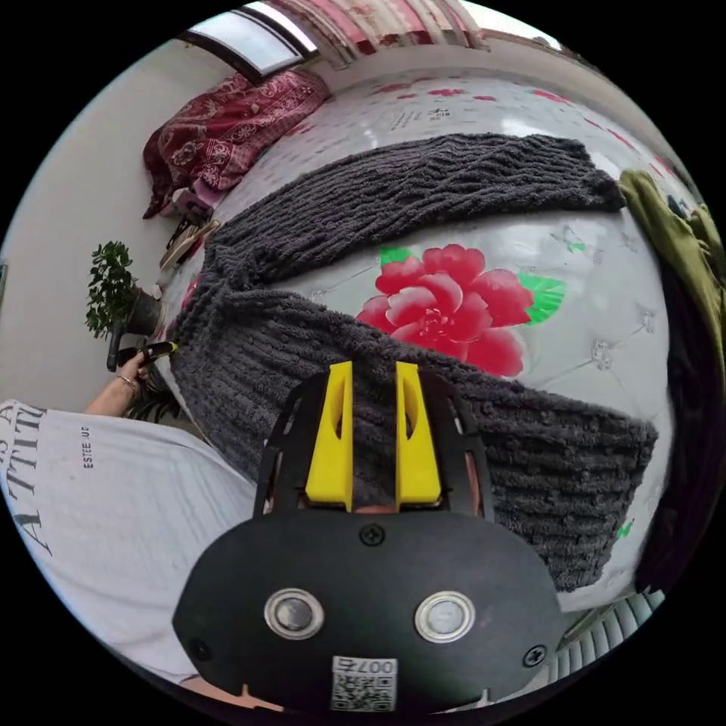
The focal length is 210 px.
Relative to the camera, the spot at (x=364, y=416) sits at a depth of 23.7 centimetres.
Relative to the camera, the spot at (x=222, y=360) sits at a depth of 38.9 centimetres.
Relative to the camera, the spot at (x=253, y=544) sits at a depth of 4.0 centimetres.
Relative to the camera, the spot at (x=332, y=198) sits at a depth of 34.8 centimetres.
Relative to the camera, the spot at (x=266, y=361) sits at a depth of 32.6 centimetres.
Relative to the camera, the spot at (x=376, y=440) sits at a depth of 22.4 centimetres.
